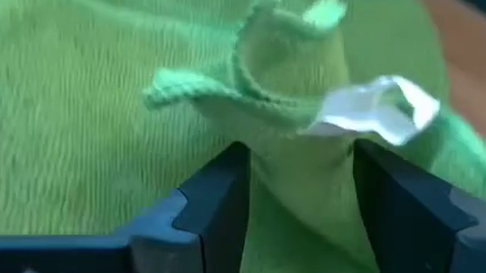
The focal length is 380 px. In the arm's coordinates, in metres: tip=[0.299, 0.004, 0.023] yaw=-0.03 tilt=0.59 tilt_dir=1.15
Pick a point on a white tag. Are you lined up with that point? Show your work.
White tag: at (374, 106)
Going straight down, the gripper lands at: (302, 155)
Gap right in the picture ≈ 0.013 m
Gap up in the picture ≈ 0.012 m
Picture right, in the arm's axes = (cos(yaw), sin(yaw)) = (cos(-0.03), sin(-0.03)) = (1.000, -0.030)
Picture up, in the arm's axes = (-sin(yaw), cos(yaw)) = (0.030, 1.000)
Move = gap right × picture right + gap up × picture up = 0.013 × (1.000, -0.030) + 0.012 × (0.030, 1.000) = (0.013, 0.012) m
Goal = tip + move = (0.299, 0.004) + (0.013, 0.012) = (0.312, 0.016) m
Length of the move = √(0.013² + 0.012²) = 0.018 m
Lined up (within 0.02 m)? 0.018 < 0.02, so yes
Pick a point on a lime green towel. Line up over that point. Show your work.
Lime green towel: at (65, 113)
Going straight down, the gripper lands at: (302, 155)
Gap right in the picture ≈ -0.071 m
Gap up in the picture ≈ 0.013 m
Picture right, in the arm's axes = (cos(yaw), sin(yaw)) = (cos(-0.03), sin(-0.03)) = (1.000, -0.030)
Picture up, in the arm's axes = (-sin(yaw), cos(yaw)) = (0.030, 1.000)
Move = gap right × picture right + gap up × picture up = -0.071 × (1.000, -0.030) + 0.013 × (0.030, 1.000) = (-0.071, 0.015) m
Goal = tip + move = (0.299, 0.004) + (-0.071, 0.015) = (0.228, 0.019) m
Length of the move = √((-0.071)² + 0.015²) = 0.073 m
Lined up before the move (within 0.02 m)? 0.073 ≥ 0.02, so no
